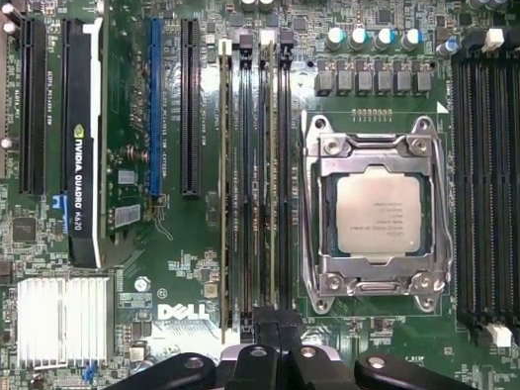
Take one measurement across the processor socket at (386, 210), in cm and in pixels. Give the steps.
True size: about 7.6 cm
Edge pixels: (300, 212), (446, 209)
Apparent size = sqrt((446 - 300)^2 + (212 - 209)^2) = 146 px
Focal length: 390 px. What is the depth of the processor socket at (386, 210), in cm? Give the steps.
Distance from the camera = focal length * true size / apparent size = 390 * 7.6 / 146 = 20.3 cm
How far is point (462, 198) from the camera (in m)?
0.205
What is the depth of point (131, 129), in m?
0.162
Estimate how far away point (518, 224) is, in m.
0.204
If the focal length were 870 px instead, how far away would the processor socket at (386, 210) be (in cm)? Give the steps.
Distance from the camera = focal length * true size / apparent size = 870 * 7.6 / 146 = 45.3 cm
